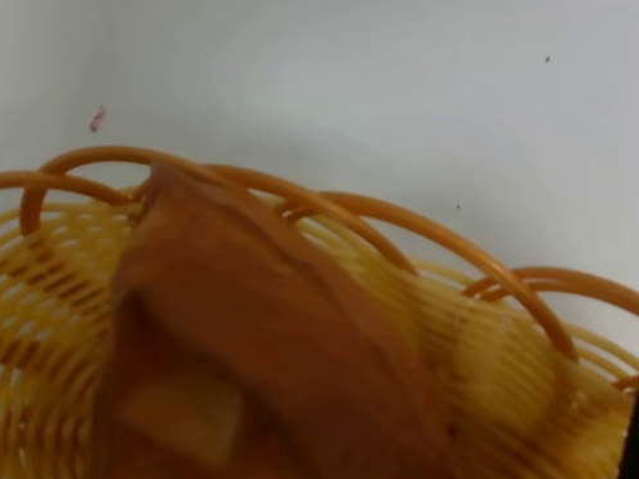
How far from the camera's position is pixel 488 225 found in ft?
0.586

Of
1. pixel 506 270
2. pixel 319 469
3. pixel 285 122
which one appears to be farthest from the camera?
pixel 285 122

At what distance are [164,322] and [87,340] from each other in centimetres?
6.4

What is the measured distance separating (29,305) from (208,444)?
0.070 meters

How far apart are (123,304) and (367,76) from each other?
0.323 ft

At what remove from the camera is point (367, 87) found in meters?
0.187

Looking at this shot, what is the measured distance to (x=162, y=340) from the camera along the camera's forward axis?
111 millimetres

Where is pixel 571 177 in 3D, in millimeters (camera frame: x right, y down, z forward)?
(57, -14, 180)

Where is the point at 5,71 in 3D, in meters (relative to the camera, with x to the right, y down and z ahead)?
(-0.080, -0.043, 0.197)

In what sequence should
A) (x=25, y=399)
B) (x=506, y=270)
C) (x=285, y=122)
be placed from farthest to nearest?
(x=285, y=122) > (x=25, y=399) > (x=506, y=270)

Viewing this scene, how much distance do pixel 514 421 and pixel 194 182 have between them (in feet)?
0.253

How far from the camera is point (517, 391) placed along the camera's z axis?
0.479 ft

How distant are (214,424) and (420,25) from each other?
118 mm

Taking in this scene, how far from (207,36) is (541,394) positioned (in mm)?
115

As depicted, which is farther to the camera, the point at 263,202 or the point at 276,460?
the point at 263,202

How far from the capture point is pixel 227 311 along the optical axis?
0.109 meters

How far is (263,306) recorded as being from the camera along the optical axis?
11.0 cm

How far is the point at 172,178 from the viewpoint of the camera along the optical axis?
12.1 centimetres

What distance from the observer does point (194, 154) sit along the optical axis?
0.617 feet

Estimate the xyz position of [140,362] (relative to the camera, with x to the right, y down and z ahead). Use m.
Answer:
(-0.026, 0.018, 0.113)

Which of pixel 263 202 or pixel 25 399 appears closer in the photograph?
pixel 263 202

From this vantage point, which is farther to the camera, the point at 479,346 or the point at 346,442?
the point at 479,346

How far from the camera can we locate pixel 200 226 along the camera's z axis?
0.377ft
